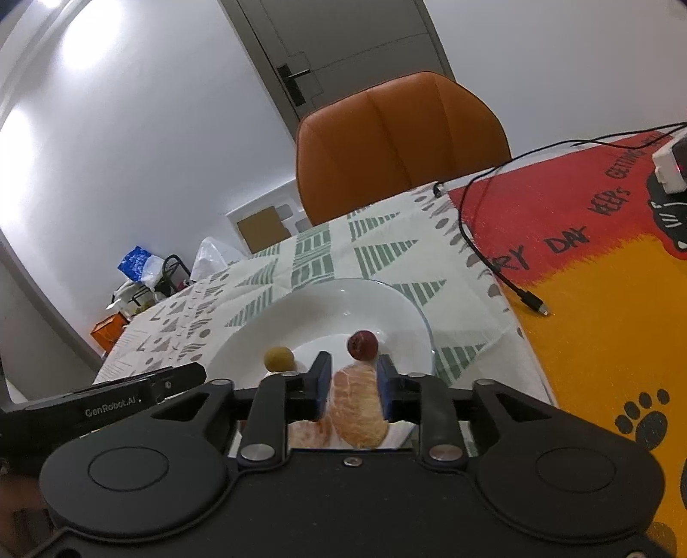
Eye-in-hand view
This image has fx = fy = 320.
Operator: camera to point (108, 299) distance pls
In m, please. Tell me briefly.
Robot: Roughly 2.0 metres.
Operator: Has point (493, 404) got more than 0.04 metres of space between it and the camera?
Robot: Yes.
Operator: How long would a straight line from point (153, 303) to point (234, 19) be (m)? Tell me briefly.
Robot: Just about 1.8 metres.
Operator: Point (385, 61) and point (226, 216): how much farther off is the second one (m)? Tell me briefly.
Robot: It's 0.4 metres deeper.
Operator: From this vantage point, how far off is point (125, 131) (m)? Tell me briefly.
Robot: 1.3 metres.
